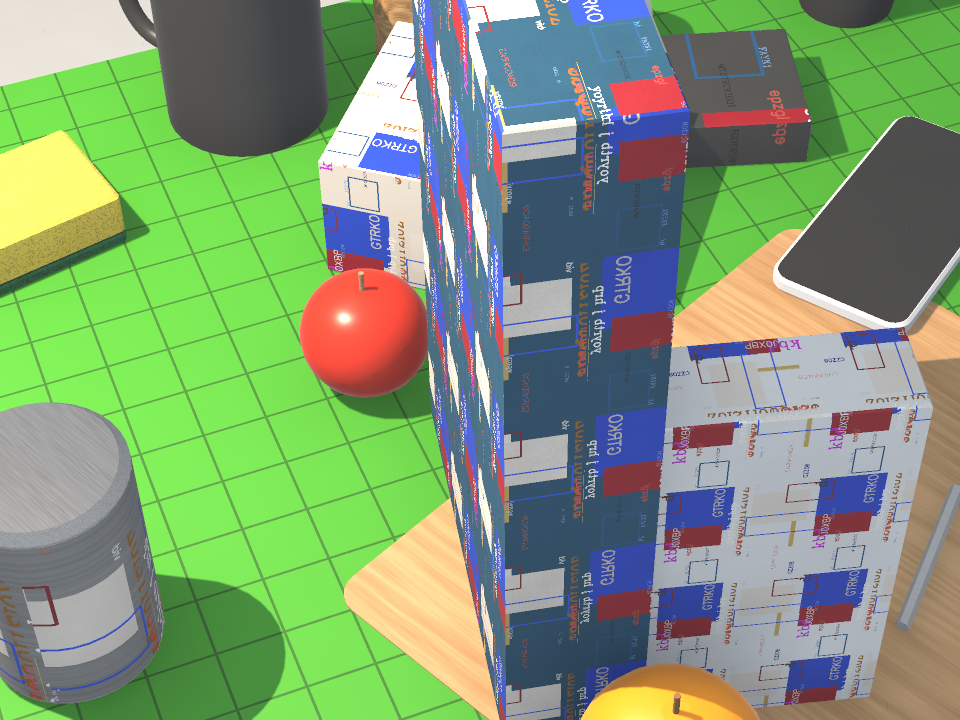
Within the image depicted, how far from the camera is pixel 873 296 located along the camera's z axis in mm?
970

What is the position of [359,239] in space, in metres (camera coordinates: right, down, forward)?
(-0.059, -0.059, 0.979)

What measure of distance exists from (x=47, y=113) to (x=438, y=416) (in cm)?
33.2

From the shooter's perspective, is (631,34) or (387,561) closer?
(631,34)

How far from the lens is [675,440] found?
2.264ft

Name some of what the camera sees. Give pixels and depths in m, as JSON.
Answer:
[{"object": "phone", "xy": [883, 231], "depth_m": 1.002}, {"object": "box", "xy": [786, 509], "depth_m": 0.724}]

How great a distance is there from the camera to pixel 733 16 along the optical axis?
3.751ft

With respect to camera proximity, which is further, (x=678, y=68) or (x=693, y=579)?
(x=678, y=68)

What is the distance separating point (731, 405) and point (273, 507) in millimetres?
275

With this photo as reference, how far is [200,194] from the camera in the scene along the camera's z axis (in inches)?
41.04

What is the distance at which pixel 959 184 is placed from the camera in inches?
40.40

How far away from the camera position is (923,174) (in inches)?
40.63

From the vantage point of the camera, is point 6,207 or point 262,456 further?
point 6,207

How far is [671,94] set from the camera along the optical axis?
58.3cm

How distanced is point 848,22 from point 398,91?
294 millimetres

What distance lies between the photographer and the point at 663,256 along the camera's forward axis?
2.032 ft

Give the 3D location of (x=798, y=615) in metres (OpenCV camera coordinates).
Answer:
(0.123, 0.099, 0.772)

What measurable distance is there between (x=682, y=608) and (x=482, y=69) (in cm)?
25.7
